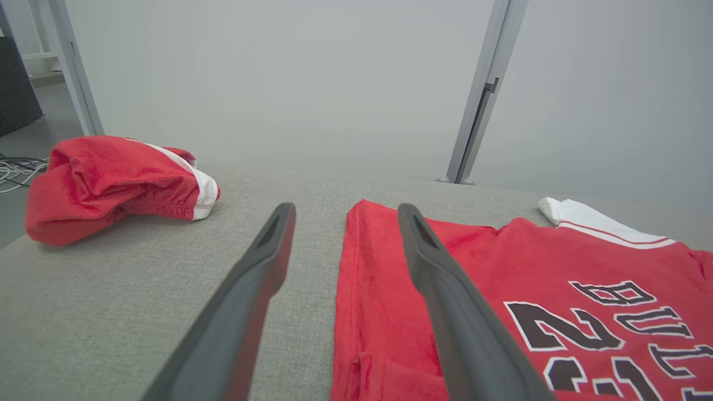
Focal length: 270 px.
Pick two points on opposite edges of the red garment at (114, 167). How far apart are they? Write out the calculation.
Real span: about 8.5 cm
Endpoints: (108, 135), (124, 217)
Apparent span = sqrt((124 - 108)^2 + (217 - 135)^2) = 84 px
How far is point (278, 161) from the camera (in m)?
0.750
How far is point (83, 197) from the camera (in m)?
0.230
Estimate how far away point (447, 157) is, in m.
0.715
